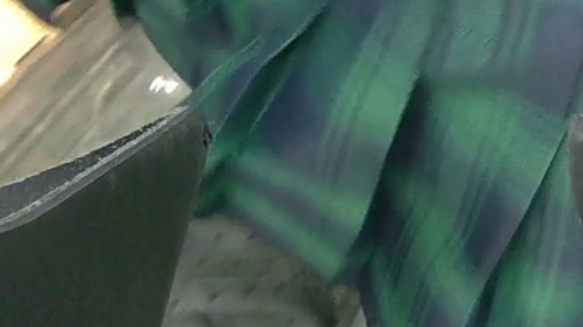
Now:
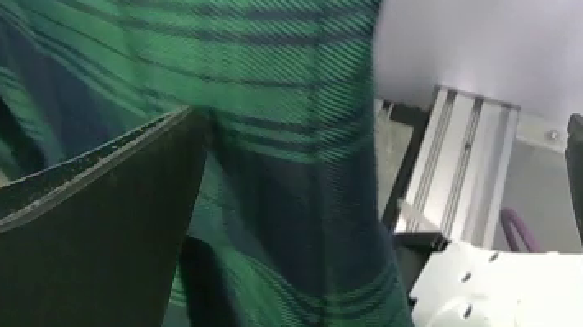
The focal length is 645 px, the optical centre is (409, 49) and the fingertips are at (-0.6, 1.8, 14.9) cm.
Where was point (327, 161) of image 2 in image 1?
out of view
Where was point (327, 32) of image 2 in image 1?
out of view
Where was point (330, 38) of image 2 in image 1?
out of view
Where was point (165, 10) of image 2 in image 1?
out of view
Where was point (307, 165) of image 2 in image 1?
out of view
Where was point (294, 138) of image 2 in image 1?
out of view
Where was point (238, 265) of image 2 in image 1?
[471, 101]
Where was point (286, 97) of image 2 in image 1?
out of view
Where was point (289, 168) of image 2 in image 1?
[577, 4]
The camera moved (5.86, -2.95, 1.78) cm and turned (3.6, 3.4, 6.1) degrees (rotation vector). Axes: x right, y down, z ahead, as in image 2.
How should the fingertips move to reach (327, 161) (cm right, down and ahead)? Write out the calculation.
Same point in image 1: out of view, so can't triangulate
Depth ≈ 14.6 cm
Right of the camera = (x − centre x) × depth ÷ focal length = (327 − 409) × 14.6 ÷ 645 = -1.9 cm
Down from the camera = (y − centre y) × depth ÷ focal length = (161 − 49) × 14.6 ÷ 645 = 2.5 cm
Offset = (right, down, depth) − fingertips = (-1.9, 2.5, 14.6) − (-0.6, 1.8, 14.9) = (-1.3, 0.7, -0.3) cm
Is that point where the fingertips would close? yes
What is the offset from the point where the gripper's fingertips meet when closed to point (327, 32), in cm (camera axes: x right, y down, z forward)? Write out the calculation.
Same point in image 1: out of view, so can't triangulate
Depth ≈ 13.1 cm
Right of the camera = (x − centre x) × depth ÷ focal length = (327 − 409) × 13.1 ÷ 645 = -1.7 cm
Down from the camera = (y − centre y) × depth ÷ focal length = (32 − 49) × 13.1 ÷ 645 = -0.3 cm
Offset = (right, down, depth) − fingertips = (-1.7, -0.3, 13.1) − (-0.6, 1.8, 14.9) = (-1.1, -2.1, -1.8) cm
Is that point where the fingertips would close? no
